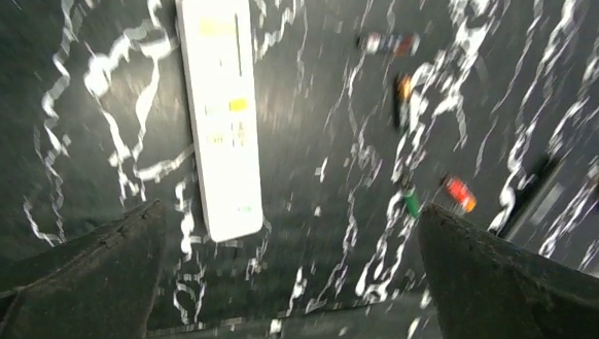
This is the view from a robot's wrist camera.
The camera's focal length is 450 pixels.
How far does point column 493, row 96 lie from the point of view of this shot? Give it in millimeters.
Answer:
367 mm
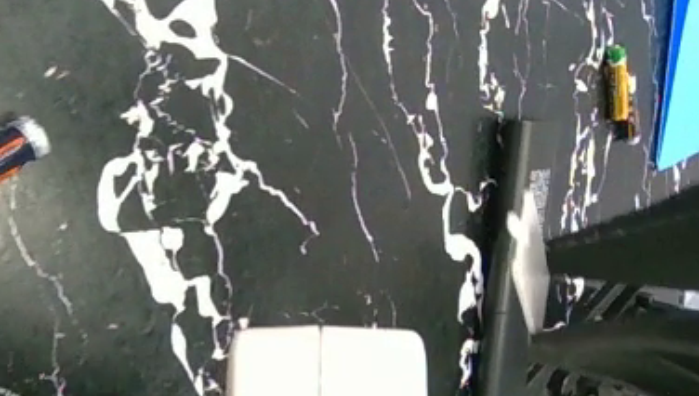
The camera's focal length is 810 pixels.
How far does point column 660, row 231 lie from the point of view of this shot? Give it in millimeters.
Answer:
222 mm
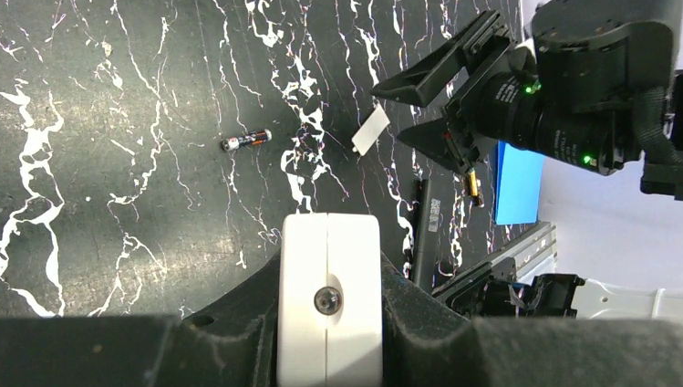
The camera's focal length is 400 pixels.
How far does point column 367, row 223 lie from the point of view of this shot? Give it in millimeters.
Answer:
87 mm
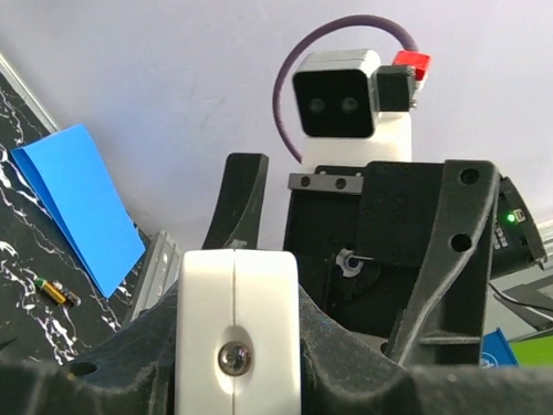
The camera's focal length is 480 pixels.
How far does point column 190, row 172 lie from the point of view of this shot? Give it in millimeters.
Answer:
788 mm
